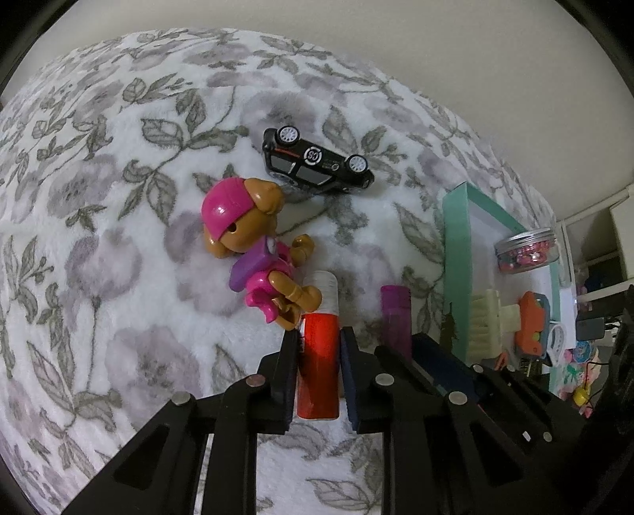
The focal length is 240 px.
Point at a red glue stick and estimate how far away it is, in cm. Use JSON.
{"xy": [317, 378], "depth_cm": 10.5}
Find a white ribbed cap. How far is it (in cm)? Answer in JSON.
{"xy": [322, 279], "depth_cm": 12.6}
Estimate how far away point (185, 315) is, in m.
0.116
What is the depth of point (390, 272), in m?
0.159
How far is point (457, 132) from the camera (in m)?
0.244
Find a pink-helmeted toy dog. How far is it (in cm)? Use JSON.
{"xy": [238, 210], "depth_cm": 10.4}
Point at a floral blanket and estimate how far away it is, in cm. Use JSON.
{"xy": [119, 313], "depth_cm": 10.4}
